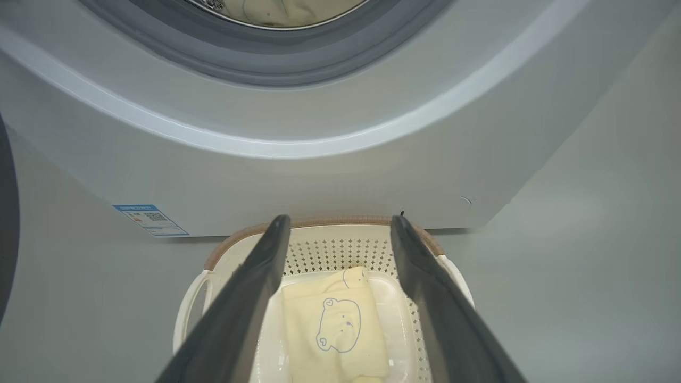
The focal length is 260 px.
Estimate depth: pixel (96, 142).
about 10.0 in
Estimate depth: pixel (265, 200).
about 13.8 in
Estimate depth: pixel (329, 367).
about 12.7 in
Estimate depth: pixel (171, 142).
about 10.1 in
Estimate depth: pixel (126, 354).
about 14.5 in
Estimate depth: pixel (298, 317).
about 13.9 in
